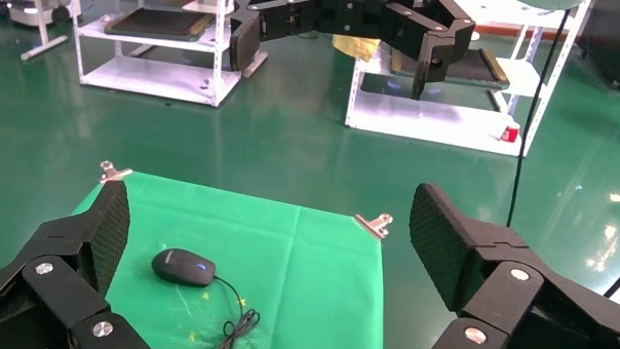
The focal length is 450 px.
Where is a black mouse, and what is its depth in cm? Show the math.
Pixel: (182, 268)
Edges: (154, 258), (213, 278)
Size in pixels = √((213 - 154)² + (278 - 258)²) = 62 px
Real size ≈ 10.3 cm
Depth = focal length · real size / size in pixels = 450 · 10.3 / 62 = 74.8 cm
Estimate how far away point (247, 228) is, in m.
0.859
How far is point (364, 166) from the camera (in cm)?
207.2
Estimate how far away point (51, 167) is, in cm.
196.2
